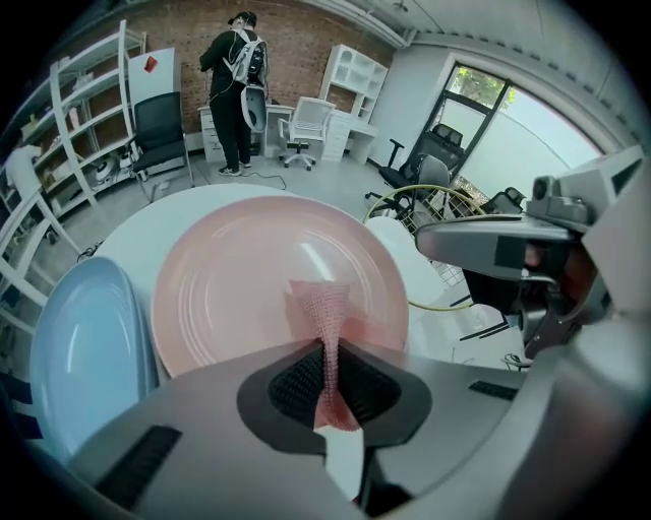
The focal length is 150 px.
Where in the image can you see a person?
(236, 86)

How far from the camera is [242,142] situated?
129.9 centimetres

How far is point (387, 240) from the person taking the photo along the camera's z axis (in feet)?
1.91

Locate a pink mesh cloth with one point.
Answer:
(323,310)

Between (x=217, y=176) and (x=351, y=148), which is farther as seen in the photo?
(x=351, y=148)

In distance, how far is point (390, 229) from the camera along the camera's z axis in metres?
0.62

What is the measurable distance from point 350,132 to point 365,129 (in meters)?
0.51

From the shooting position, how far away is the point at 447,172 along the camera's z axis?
0.81 meters

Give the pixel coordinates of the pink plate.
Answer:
(244, 279)

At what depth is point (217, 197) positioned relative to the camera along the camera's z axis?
0.721 feet

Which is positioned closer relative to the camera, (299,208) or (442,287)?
(299,208)

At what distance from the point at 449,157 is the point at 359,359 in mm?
1968

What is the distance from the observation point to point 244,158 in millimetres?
1459

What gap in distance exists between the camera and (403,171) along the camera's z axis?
1485mm

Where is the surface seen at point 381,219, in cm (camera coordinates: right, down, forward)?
(23.4, -19.0, 63.8)

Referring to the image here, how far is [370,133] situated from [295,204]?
2921 millimetres

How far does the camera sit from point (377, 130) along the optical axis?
6.818ft

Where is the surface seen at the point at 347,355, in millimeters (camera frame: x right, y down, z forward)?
(12, 56, 84)

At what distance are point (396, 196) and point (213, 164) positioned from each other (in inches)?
86.24

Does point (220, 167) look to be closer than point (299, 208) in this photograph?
No
